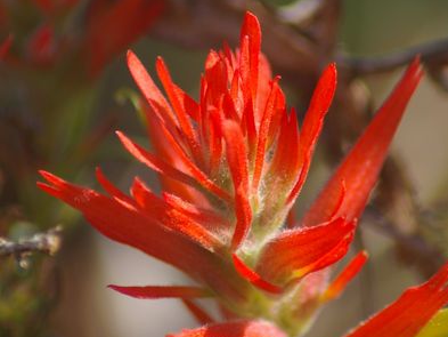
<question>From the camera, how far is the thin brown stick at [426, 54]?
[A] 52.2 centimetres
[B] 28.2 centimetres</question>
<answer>[B] 28.2 centimetres</answer>
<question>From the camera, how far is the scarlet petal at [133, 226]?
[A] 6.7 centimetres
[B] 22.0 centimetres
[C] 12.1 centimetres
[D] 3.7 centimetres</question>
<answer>[B] 22.0 centimetres</answer>
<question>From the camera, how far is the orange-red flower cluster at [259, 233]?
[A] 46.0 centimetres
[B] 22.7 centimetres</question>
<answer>[B] 22.7 centimetres</answer>
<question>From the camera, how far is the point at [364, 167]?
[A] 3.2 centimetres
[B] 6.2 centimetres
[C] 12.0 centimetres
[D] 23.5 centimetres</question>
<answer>[D] 23.5 centimetres</answer>
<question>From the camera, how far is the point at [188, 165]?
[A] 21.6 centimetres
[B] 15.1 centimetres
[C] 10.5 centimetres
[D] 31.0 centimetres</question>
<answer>[A] 21.6 centimetres</answer>
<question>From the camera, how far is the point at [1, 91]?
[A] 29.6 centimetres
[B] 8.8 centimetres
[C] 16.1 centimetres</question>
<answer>[A] 29.6 centimetres</answer>
